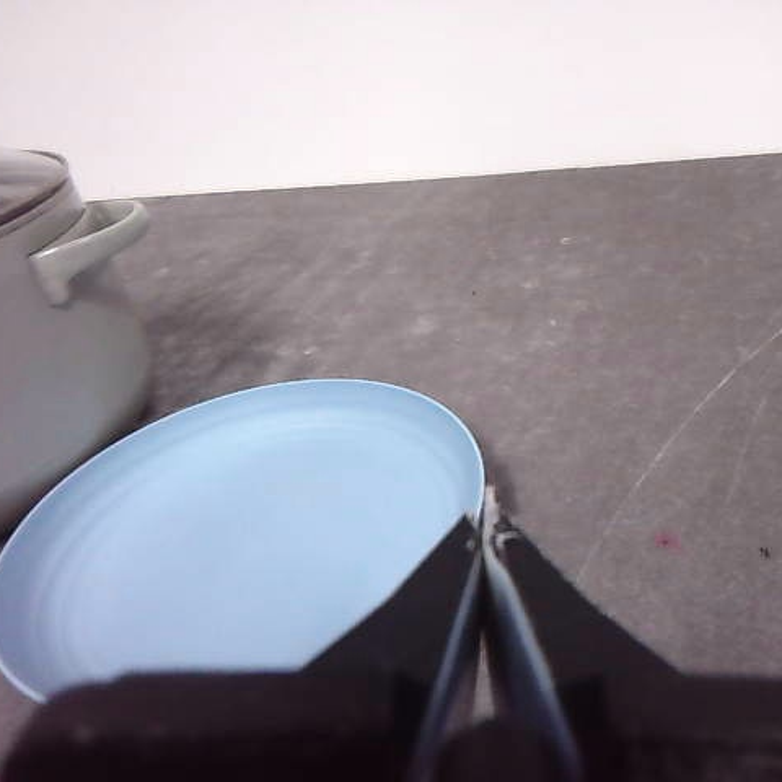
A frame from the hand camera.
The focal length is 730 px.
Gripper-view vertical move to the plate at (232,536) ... down
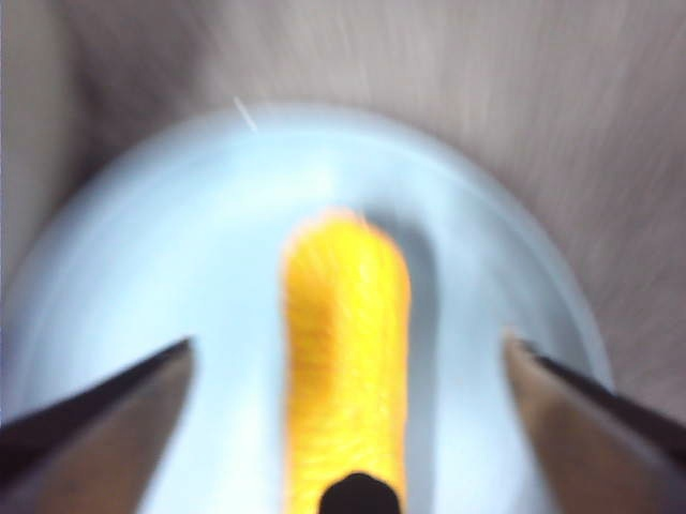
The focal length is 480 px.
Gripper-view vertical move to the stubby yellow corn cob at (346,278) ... up
